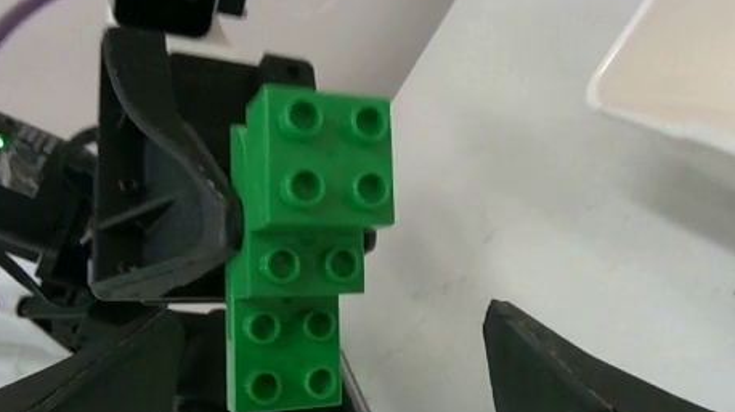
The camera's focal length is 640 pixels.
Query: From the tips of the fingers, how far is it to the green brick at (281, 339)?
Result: Roughly 3.1 cm.
